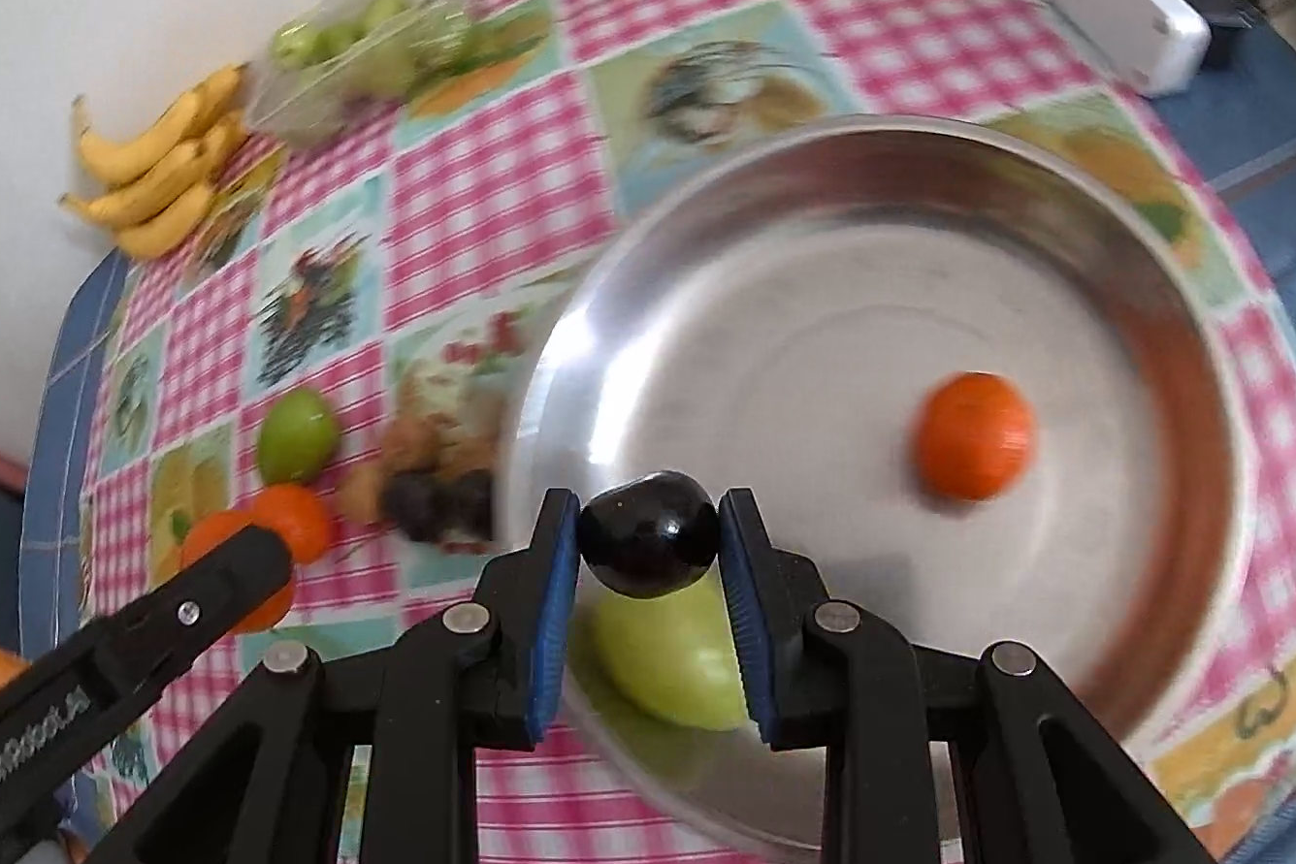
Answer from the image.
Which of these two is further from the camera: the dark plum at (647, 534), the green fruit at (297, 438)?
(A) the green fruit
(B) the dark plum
A
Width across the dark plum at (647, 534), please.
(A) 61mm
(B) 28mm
B
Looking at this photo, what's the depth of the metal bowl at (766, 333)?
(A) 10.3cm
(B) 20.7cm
B
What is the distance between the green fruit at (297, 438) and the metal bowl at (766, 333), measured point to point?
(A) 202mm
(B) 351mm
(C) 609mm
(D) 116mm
A
